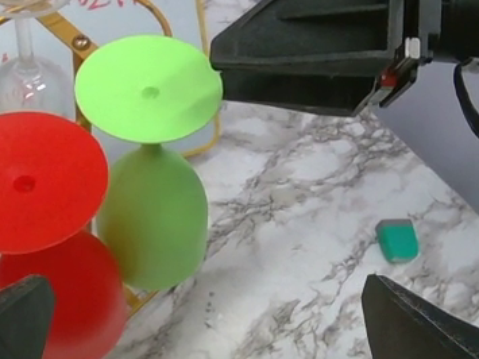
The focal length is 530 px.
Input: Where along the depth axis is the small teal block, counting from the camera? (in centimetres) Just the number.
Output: 65.4
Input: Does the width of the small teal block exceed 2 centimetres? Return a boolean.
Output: True
